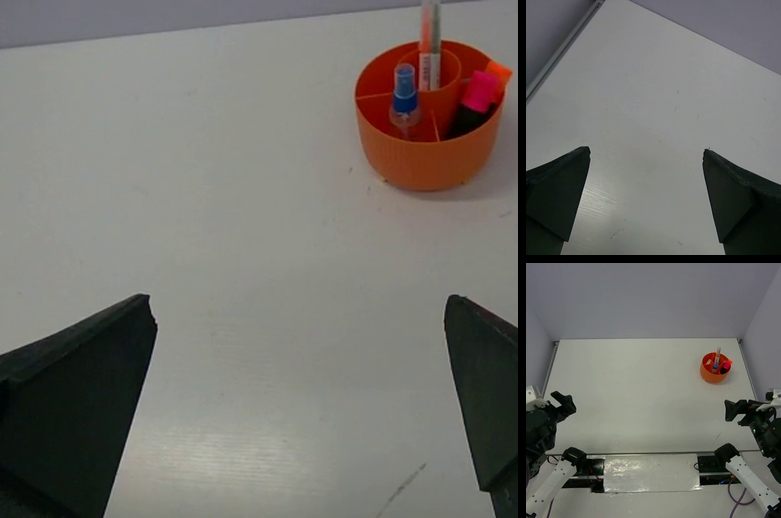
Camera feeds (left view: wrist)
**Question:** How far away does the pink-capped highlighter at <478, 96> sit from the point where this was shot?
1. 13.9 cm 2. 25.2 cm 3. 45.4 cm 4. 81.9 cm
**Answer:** 3

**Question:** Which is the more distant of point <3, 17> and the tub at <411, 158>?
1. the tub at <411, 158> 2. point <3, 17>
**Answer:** 2

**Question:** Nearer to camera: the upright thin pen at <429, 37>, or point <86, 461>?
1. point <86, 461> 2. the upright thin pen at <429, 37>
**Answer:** 1

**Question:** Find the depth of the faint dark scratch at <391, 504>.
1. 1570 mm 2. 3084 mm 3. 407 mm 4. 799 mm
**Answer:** 3

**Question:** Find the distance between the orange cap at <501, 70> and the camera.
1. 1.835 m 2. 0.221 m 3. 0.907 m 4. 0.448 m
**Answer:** 4

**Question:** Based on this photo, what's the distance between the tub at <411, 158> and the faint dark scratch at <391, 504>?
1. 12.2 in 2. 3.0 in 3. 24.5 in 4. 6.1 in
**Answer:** 1

